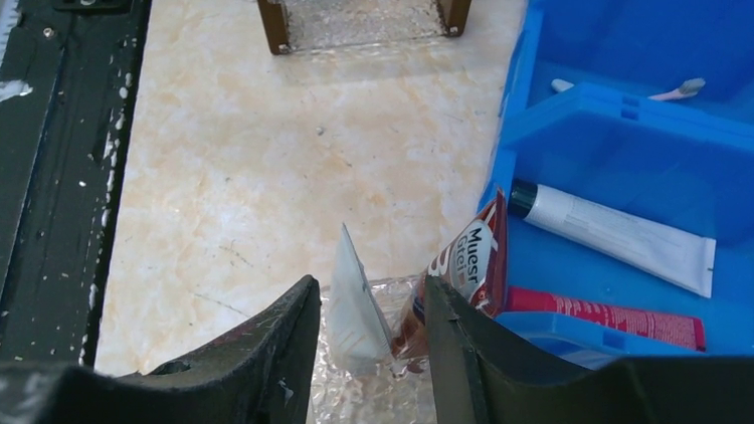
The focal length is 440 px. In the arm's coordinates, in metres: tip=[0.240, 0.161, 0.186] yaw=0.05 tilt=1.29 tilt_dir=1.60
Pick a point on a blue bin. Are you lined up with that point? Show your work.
Blue bin: at (706, 174)
Going straight down, the gripper lands at: (361, 357)
Offset right in the image ≈ 0.222 m
Offset up in the image ≈ 0.106 m
Image right, in the arm's axes = (cos(yaw), sin(yaw)) = (cos(0.05), sin(0.05)) = (0.999, 0.050)
Image up, in the arm's axes = (-sin(yaw), cos(yaw)) = (-0.050, 0.999)
Move = offset right × image right + offset up × image up = 0.222 × (0.999, 0.050) + 0.106 × (-0.050, 0.999) = (0.216, 0.117) m
Goal = tip + move = (0.240, 0.161) + (0.216, 0.117) = (0.456, 0.278) m
Distance to move = √(0.216² + 0.117²) = 0.246 m
Lined up (within 0.02 m)? 0.246 ≥ 0.02, so no
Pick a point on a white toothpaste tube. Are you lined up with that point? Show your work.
White toothpaste tube: at (662, 249)
Going straight down, the gripper lands at: (361, 357)
Offset right in the image ≈ 0.227 m
Offset up in the image ≈ 0.078 m
Image right, in the arm's axes = (cos(yaw), sin(yaw)) = (cos(0.05), sin(0.05)) = (0.999, 0.050)
Image up, in the arm's axes = (-sin(yaw), cos(yaw)) = (-0.050, 0.999)
Move = offset right × image right + offset up × image up = 0.227 × (0.999, 0.050) + 0.078 × (-0.050, 0.999) = (0.223, 0.089) m
Goal = tip + move = (0.240, 0.161) + (0.223, 0.089) = (0.463, 0.250) m
Distance to move = √(0.223² + 0.089²) = 0.240 m
Lined up (within 0.02 m)? 0.240 ≥ 0.02, so no
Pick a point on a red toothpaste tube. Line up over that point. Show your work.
Red toothpaste tube: at (677, 330)
Going straight down, the gripper lands at: (361, 357)
Offset right in the image ≈ 0.223 m
Offset up in the image ≈ 0.017 m
Image right, in the arm's axes = (cos(yaw), sin(yaw)) = (cos(0.05), sin(0.05)) = (0.999, 0.050)
Image up, in the arm's axes = (-sin(yaw), cos(yaw)) = (-0.050, 0.999)
Move = offset right × image right + offset up × image up = 0.223 × (0.999, 0.050) + 0.017 × (-0.050, 0.999) = (0.222, 0.028) m
Goal = tip + move = (0.240, 0.161) + (0.222, 0.028) = (0.462, 0.189) m
Distance to move = √(0.222² + 0.028²) = 0.224 m
Lined up to begin with (within 0.02 m)? 0.224 ≥ 0.02, so no
